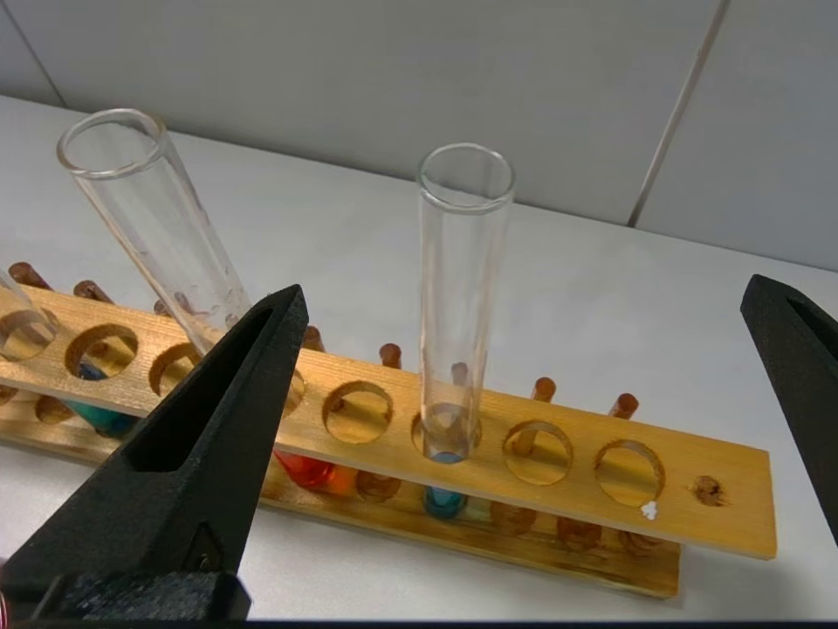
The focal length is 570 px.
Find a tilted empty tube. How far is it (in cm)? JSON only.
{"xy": [154, 227], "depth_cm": 10.9}
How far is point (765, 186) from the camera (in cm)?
31.8
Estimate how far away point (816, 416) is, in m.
0.097
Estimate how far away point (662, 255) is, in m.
0.353
